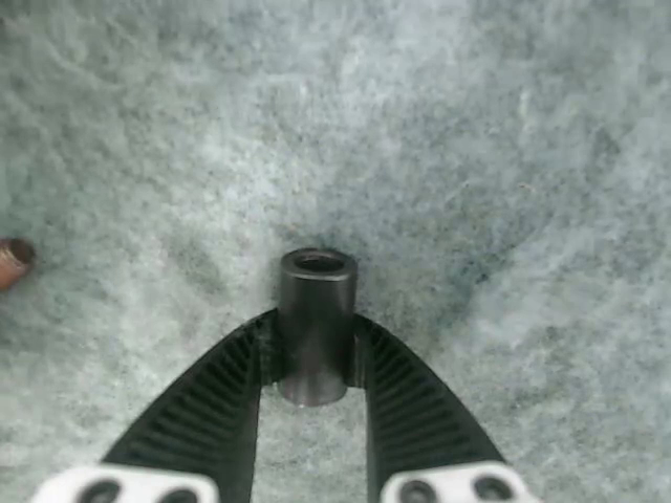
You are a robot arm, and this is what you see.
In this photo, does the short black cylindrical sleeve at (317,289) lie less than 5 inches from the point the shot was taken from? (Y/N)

Y

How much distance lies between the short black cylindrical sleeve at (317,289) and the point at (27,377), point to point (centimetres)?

8.7 centimetres

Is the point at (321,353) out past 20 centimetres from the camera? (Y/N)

N

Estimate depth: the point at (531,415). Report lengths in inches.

5.1 inches

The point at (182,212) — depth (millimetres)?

113 millimetres

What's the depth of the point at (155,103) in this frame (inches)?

4.1 inches

